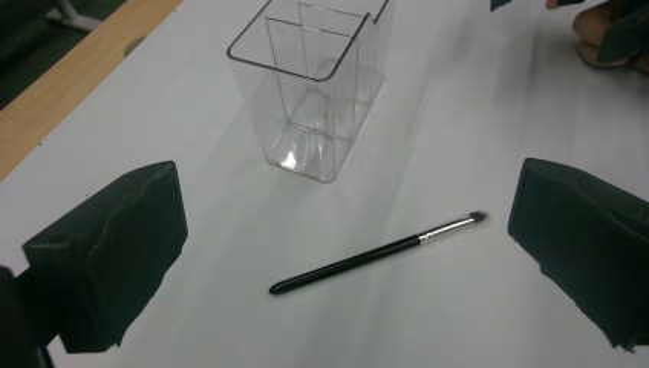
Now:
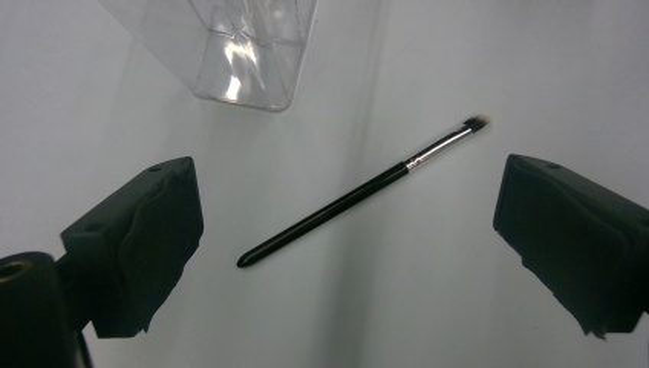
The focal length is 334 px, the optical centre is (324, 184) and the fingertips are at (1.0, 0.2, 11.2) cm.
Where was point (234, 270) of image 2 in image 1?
[265, 296]
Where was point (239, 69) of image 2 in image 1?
[302, 150]
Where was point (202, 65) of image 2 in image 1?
[278, 143]
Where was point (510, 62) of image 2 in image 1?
[508, 177]
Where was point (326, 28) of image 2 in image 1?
[370, 136]
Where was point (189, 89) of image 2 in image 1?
[264, 156]
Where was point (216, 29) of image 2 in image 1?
[293, 122]
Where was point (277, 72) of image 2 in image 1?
[332, 155]
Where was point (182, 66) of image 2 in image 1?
[265, 140]
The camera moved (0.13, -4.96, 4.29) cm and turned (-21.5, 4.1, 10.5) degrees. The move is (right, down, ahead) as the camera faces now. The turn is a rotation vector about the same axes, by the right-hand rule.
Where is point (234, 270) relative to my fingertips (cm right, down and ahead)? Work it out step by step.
In image 1: (265, 296)
Lens distortion: small
Corrected for the turn = (265, 296) rotated by (21.5, -4.1, -10.5) degrees = (253, 178)
Shift in y = 178 - 270 = -92 px
Pixels from centre = 178 - 184 = -6 px
Depth = (focal length * move down - pixels from centre * move ahead) / shift = (334 * (-4.96) - (-6) * 4.29) / (-92) = (-1656.64 - (-25.74)) / (-92) = -1630.9 / (-92) = 17.7 cm
Right of the camera = (x - centre x) * depth / focal length = (234 - 324) * 17.7 / 334 = -4.8 cm
Down from the camera = (y - centre y) * depth / focal length = (270 - 184) * 17.7 / 334 = 4.6 cm
Offset = (right, down, depth) - fingertips = (-4.8, 4.6, 17.7) - (1.0, 0.2, 11.2) = (-5.8, 4.4, 6.5) cm
Between the fingers? no
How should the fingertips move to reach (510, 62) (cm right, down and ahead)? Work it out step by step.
In image 1: (508, 177)
Lens distortion: small
Corrected for the turn = (508, 177) rotated by (21.5, -4.1, -10.5) degrees = (478, 13)
Shift in y = 13 - 62 = -49 px
Pixels from centre = 13 - 184 = -171 px
Depth = (focal length * move down - pixels from centre * move ahead) / shift = (334 * (-4.96) - (-171) * 4.29) / (-49) = (-1656.64 - (-733.59)) / (-49) = -923.05 / (-49) = 18.8 cm
Right of the camera = (x - centre x) * depth / focal length = (510 - 324) * 18.8 / 334 = 10.5 cm
Down from the camera = (y - centre y) * depth / focal length = (62 - 184) * 18.8 / 334 = -6.9 cm
Offset = (right, down, depth) - fingertips = (10.5, -6.9, 18.8) - (1.0, 0.2, 11.2) = (9.5, -7.1, 7.6) cm
Between the fingers? no
